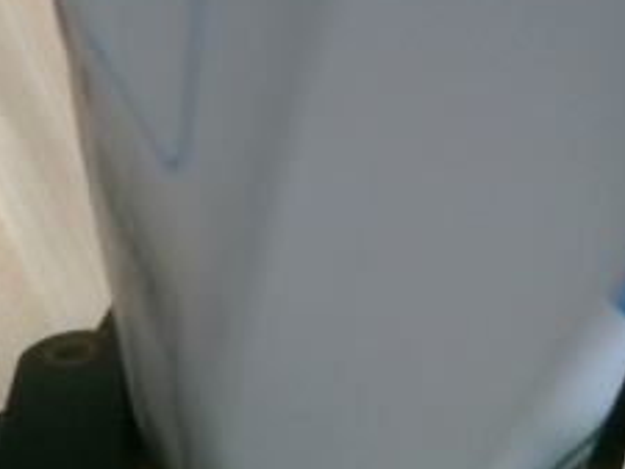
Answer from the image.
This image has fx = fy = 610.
Out of the spot at pixel 56,284 and the bag at 379,176, the one further from the camera is the spot at pixel 56,284.
Relative to the camera, the spot at pixel 65,431 sits at a depth of 62 mm.
As for the spot at pixel 15,320 and the spot at pixel 51,54, the farther away is the spot at pixel 51,54.
Judging by eye, the spot at pixel 6,237 is 158 mm from the camera.
The spot at pixel 18,323 lies at roughly 151 mm from the camera.
The distance between the lens and the spot at pixel 223,81 is 49 mm.
